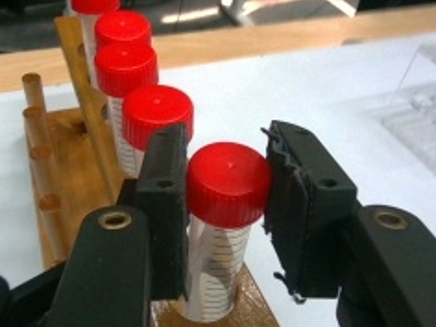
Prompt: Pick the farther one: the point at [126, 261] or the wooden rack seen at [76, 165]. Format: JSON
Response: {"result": "wooden rack seen at [76, 165]"}

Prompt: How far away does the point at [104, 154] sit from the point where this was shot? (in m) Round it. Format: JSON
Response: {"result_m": 0.16}

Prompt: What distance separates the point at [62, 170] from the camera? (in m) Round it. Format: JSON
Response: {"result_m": 0.24}

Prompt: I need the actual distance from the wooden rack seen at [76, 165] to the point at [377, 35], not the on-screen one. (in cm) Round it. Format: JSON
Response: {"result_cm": 43}

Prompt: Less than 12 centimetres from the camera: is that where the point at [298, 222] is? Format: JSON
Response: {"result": true}

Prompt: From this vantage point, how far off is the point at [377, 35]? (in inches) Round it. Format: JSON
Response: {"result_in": 20}

